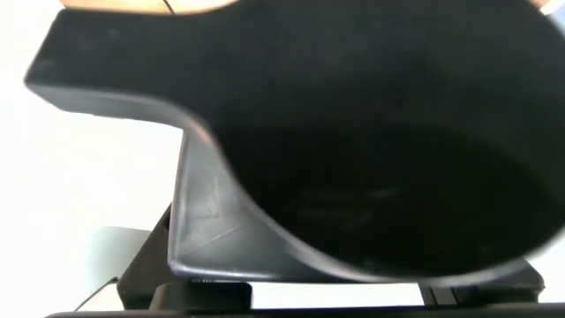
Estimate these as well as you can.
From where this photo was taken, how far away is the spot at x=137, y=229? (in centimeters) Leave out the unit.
39.6
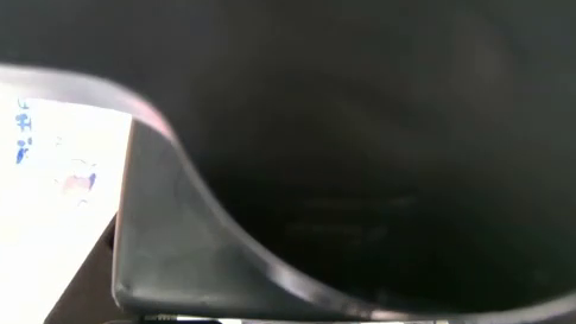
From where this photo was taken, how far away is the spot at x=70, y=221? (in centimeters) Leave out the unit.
40.9
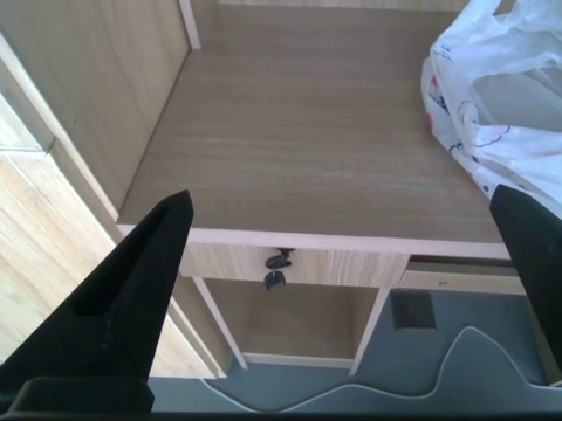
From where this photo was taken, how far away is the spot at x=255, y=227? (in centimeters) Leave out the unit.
39.5
